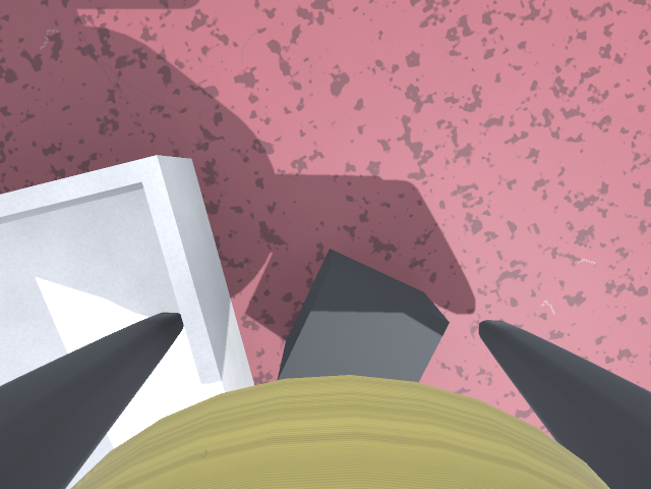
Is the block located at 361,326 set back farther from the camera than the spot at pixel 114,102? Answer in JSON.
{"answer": false}
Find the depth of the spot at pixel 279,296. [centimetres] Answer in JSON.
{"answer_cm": 16.3}
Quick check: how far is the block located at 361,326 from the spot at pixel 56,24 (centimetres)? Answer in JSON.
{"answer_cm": 12.5}
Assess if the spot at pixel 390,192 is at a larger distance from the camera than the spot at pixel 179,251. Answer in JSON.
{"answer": true}
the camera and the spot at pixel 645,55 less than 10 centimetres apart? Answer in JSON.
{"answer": false}
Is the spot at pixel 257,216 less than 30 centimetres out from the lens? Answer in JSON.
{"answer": true}
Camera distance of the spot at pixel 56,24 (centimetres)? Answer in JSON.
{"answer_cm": 15.2}
